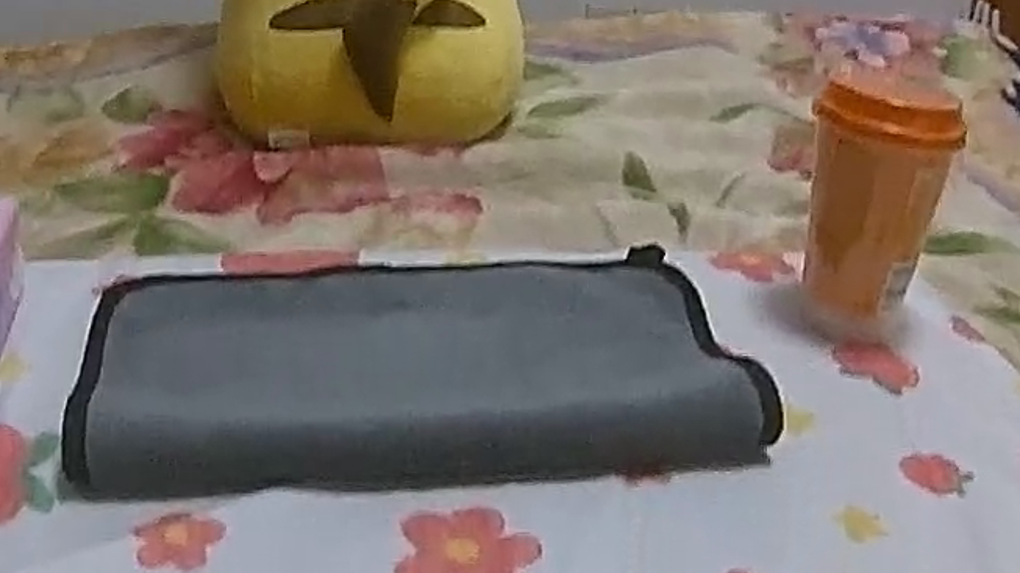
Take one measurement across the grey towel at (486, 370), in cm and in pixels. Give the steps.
Actual size ≈ 30.8 cm
Opposite edges: (71, 396), (734, 355)
Size in the image = √((734 − 71)² + (396 − 355)²) = 664 px
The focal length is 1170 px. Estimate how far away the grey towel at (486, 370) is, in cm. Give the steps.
Depth = focal length × actual size ÷ size in the image = 1170 × 30.8 ÷ 664 = 54.3 cm
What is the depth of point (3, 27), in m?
1.721
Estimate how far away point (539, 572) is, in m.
0.425
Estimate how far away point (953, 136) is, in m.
0.519
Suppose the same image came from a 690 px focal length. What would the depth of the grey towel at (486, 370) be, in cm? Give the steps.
Depth = focal length × actual size ÷ size in the image = 690 × 30.8 ÷ 664 = 32.0 cm
